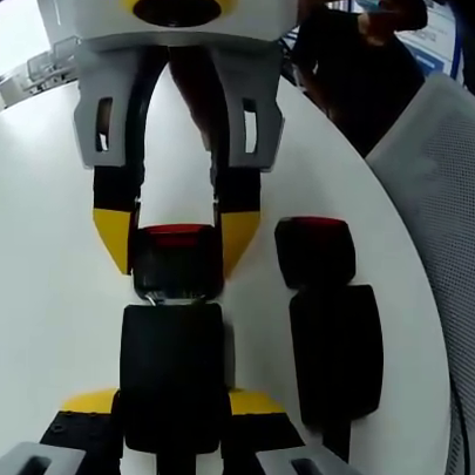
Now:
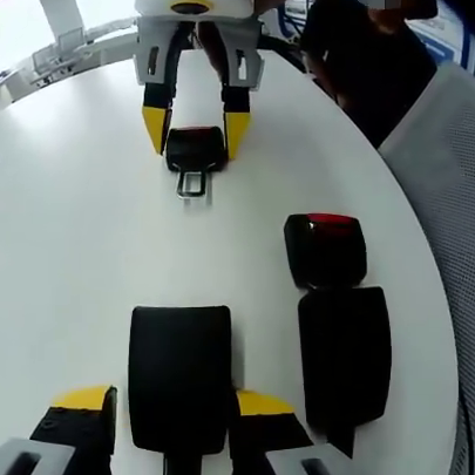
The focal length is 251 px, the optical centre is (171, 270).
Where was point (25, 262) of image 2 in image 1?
[15, 265]
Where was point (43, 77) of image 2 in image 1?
[37, 85]
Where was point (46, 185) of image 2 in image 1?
[38, 190]
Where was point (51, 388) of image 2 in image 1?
[41, 392]
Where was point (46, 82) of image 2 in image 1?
[39, 90]
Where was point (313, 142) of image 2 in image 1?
[301, 150]
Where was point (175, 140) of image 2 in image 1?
moved
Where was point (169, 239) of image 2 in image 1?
hidden
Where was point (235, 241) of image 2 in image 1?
hidden
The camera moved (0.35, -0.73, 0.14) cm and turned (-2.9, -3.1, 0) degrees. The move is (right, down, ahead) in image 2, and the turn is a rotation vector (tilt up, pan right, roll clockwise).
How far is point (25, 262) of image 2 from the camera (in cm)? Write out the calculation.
Same point in image 1: (15, 265)
Lens distortion: too large to triangulate
Estimated depth ≈ 19.9 cm
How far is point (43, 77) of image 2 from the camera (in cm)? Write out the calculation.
Same point in image 1: (37, 85)
Lens distortion: too large to triangulate
Estimated depth ≈ 245.6 cm
